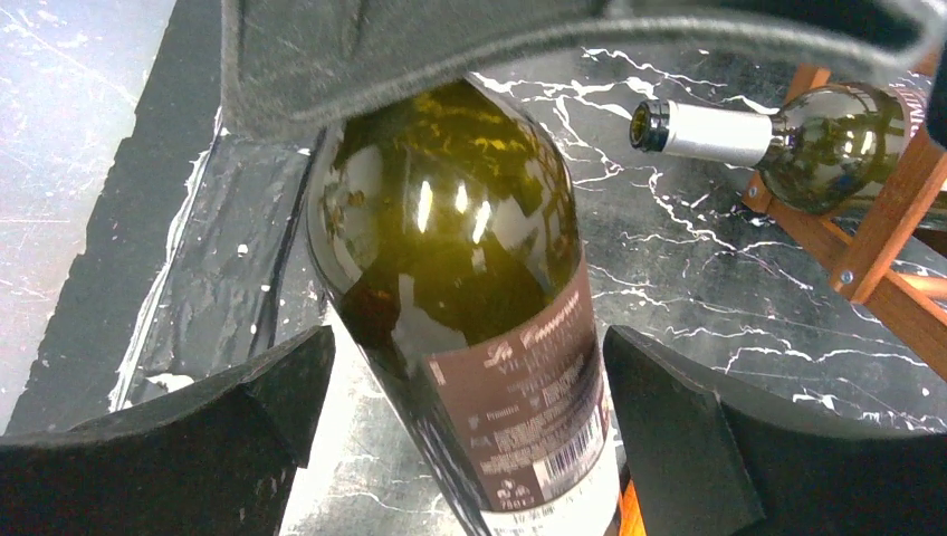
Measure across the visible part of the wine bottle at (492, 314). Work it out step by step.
Actual size: about 6.5 cm
Endpoints: (355, 340), (590, 297)
Size in the image = sqrt((590 - 355)^2 + (340 - 297)^2) = 239 px
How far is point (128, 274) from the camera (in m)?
0.298
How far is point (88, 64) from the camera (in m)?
0.324
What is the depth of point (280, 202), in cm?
32.2
